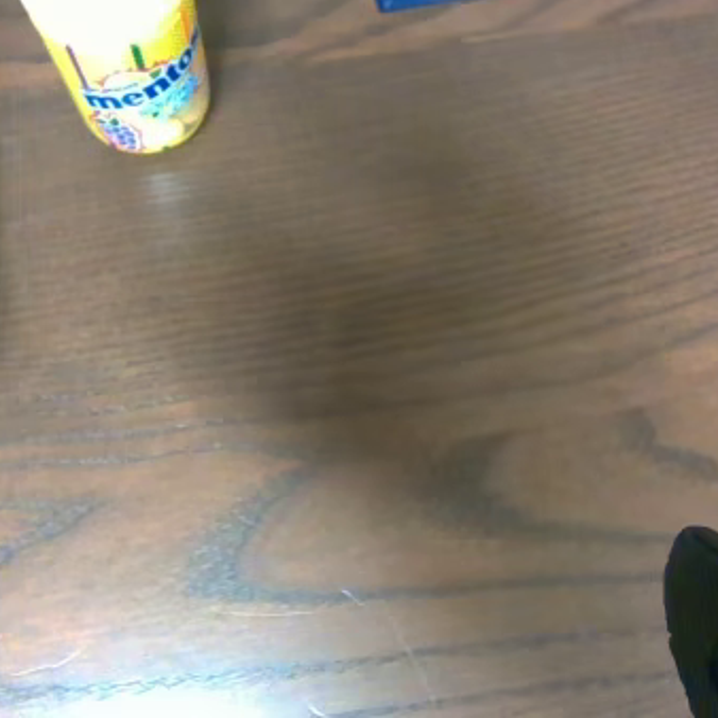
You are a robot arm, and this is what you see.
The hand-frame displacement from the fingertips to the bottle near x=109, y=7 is 68 mm left, 75 mm up and 169 mm forward.
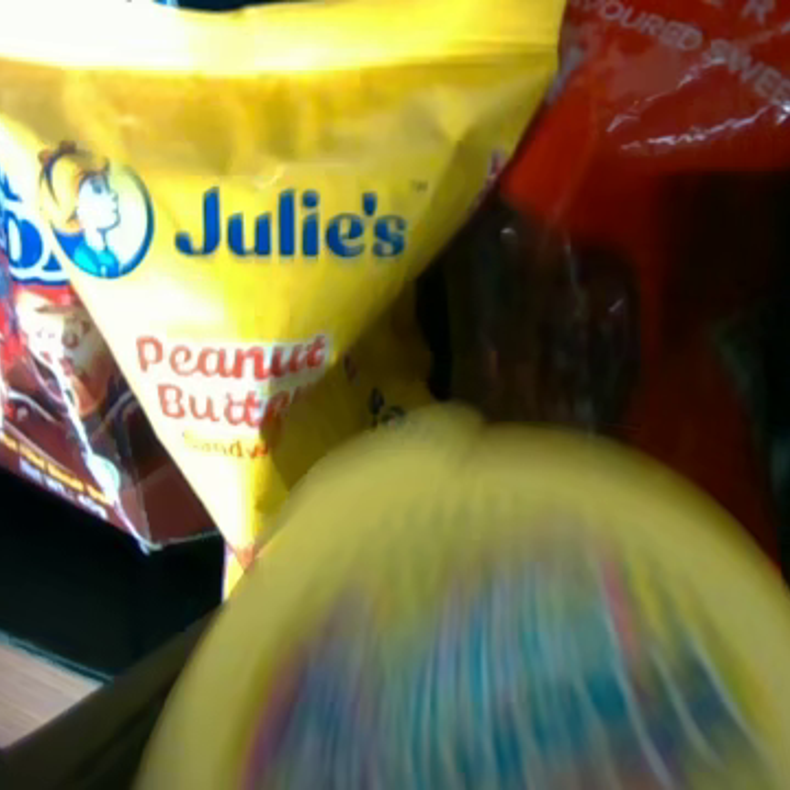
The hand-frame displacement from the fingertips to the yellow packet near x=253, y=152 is 24 mm left, 63 mm up and 4 mm forward.
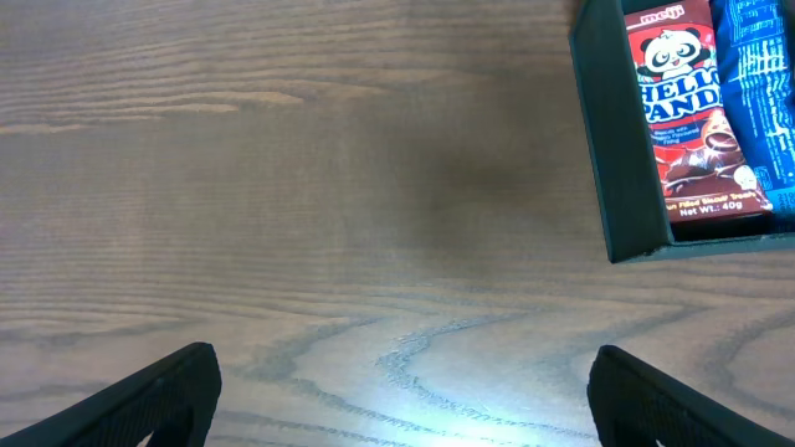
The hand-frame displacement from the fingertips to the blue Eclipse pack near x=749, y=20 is 199 mm right, 76 mm up and 186 mm forward.
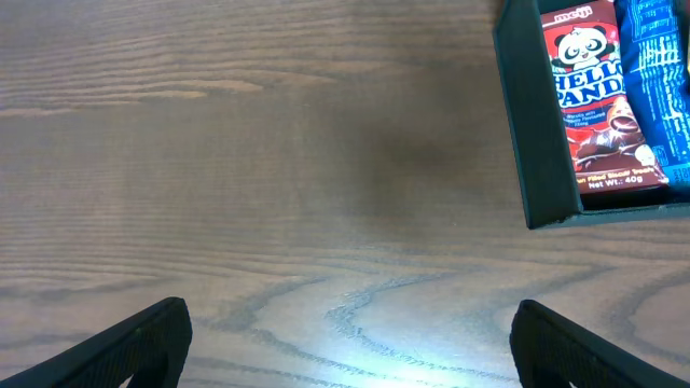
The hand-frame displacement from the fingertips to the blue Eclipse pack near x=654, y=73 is 205 mm right, 43 mm up and 173 mm forward.
